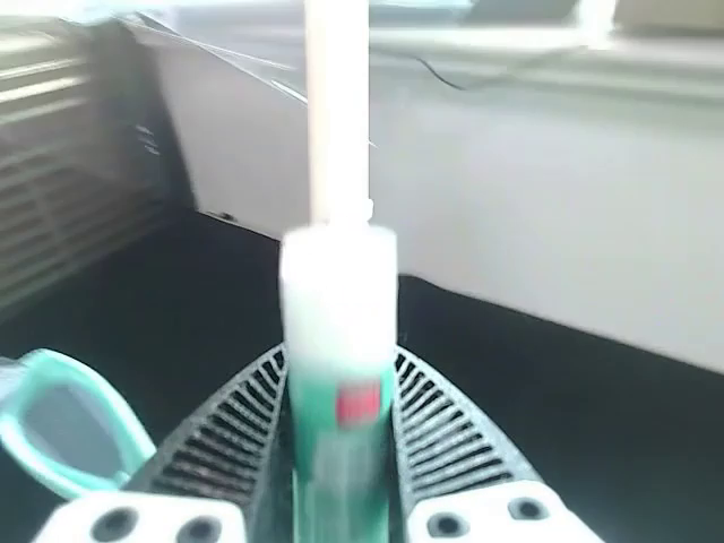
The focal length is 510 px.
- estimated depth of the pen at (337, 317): 101 mm
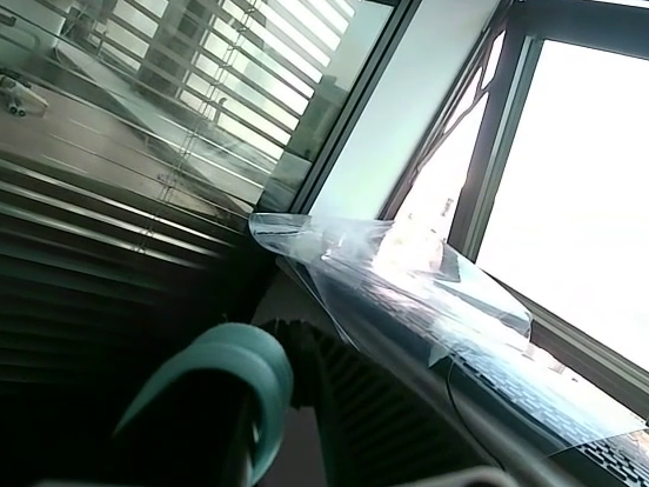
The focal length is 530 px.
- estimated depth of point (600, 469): 481 mm
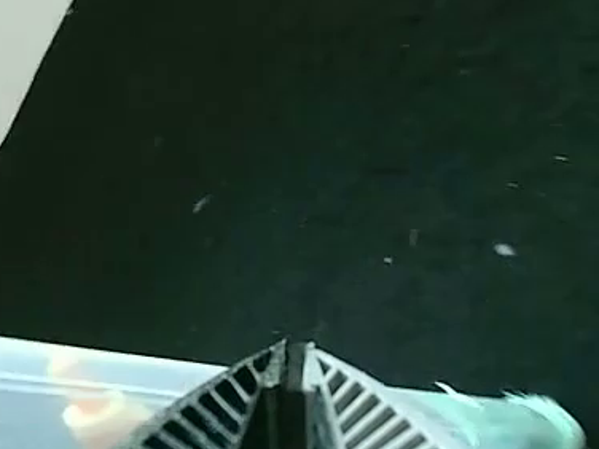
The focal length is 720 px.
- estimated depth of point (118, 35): 458 mm
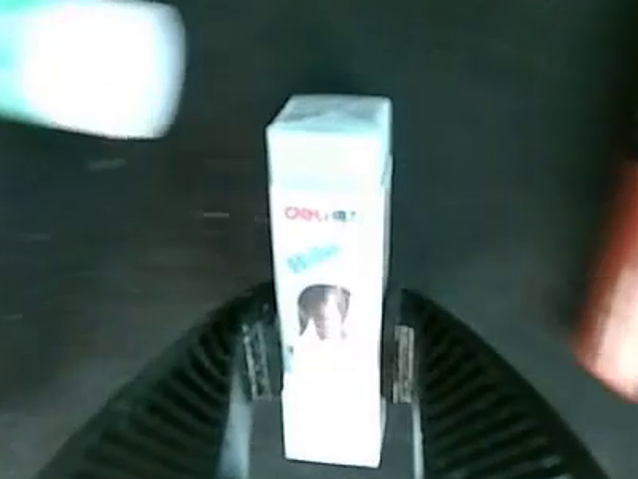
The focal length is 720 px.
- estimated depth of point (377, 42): 127 mm
